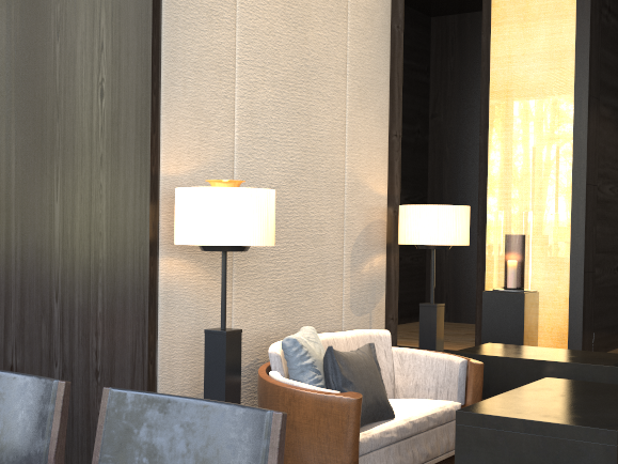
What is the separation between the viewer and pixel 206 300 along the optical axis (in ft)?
12.8

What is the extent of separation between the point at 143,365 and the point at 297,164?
4.46 feet

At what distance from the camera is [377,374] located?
4.10 metres

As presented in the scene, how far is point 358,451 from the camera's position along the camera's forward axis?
11.8 ft

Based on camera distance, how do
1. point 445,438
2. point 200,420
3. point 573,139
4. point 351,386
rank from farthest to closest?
point 573,139 → point 445,438 → point 351,386 → point 200,420

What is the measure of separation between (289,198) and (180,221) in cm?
109

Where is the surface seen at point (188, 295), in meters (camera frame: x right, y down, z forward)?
(-0.49, 0.26, 3.81)

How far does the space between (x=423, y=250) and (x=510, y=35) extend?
418 centimetres

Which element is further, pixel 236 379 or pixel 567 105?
pixel 567 105

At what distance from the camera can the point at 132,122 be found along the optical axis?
361cm

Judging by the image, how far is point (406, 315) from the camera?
12503mm

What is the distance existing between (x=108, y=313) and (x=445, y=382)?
72.9 inches

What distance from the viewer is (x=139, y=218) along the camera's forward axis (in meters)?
3.59

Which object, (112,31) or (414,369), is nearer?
(112,31)

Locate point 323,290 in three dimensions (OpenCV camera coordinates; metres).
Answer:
(0.07, 0.29, 4.71)

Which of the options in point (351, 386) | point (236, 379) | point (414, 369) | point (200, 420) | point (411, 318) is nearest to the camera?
point (200, 420)

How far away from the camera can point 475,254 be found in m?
12.6

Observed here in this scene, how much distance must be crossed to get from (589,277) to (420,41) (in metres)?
4.78

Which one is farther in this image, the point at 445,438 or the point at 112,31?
the point at 445,438

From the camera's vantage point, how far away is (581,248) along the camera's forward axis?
902cm

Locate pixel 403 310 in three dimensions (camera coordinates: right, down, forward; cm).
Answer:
(124, 103, 1245)

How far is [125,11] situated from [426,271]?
9.75 metres

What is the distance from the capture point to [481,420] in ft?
11.2
